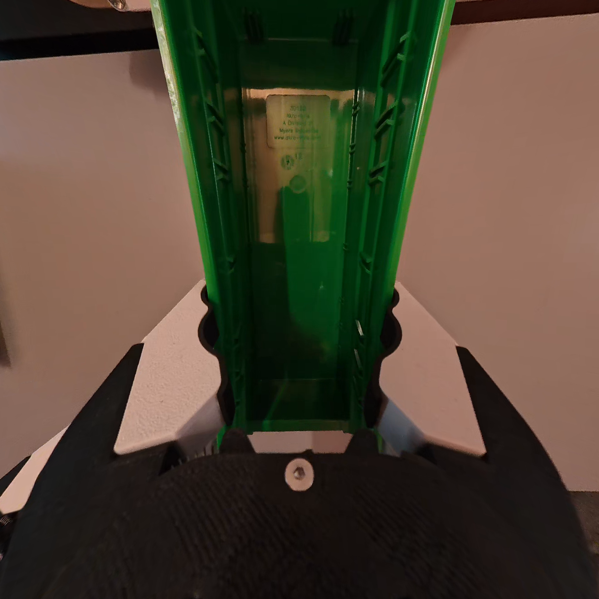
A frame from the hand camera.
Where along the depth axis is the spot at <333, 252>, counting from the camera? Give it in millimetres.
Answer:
Close to 197 millimetres.
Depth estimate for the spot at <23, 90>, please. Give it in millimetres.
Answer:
Roughly 303 millimetres from the viewpoint.
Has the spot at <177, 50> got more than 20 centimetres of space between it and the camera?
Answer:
no
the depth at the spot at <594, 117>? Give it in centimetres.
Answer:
27.8 centimetres from the camera.
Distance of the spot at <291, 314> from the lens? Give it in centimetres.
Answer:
I'd say 21.1 centimetres.
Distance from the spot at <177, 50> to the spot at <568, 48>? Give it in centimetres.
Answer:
~41.7 centimetres
